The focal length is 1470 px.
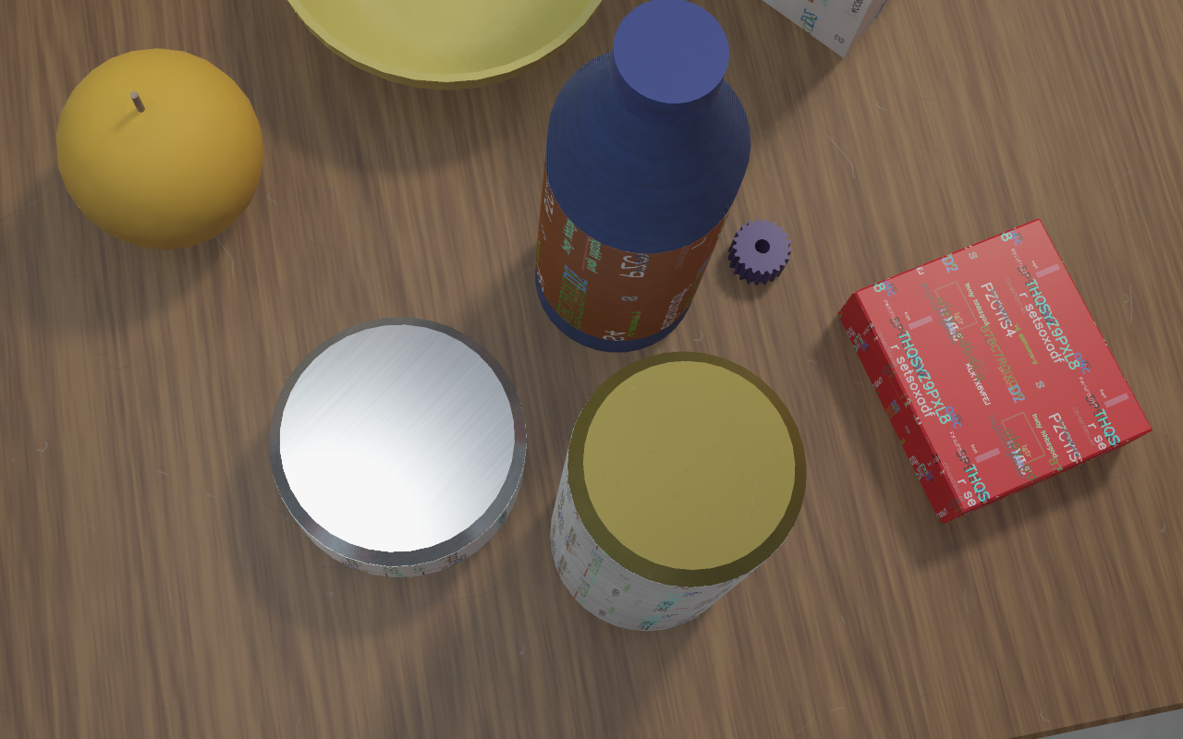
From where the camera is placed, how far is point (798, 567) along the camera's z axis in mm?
516

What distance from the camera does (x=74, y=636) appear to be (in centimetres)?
49.3

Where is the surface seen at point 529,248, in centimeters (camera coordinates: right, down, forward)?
(-2.3, -4.5, 54.3)

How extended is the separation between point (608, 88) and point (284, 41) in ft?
0.69

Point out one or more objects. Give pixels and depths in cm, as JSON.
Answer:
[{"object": "gear", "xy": [762, 243], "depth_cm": 54.0}, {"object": "box", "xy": [992, 369], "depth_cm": 51.4}]

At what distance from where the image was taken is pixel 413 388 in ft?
1.60

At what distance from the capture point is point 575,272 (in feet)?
1.54

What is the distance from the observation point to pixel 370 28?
0.56 metres

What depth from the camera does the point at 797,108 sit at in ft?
1.86

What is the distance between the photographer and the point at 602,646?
504 millimetres

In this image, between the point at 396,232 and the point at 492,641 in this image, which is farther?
the point at 396,232

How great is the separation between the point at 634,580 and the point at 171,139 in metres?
0.21

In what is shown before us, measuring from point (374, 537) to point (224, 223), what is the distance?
0.404ft

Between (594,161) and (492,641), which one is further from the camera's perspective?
(492,641)

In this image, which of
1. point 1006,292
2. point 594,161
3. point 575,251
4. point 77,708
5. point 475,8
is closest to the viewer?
point 594,161

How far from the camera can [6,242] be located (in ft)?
1.74

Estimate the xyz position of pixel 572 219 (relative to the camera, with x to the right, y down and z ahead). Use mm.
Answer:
(-6, -44, 434)

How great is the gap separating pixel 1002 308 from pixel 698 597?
0.581 ft
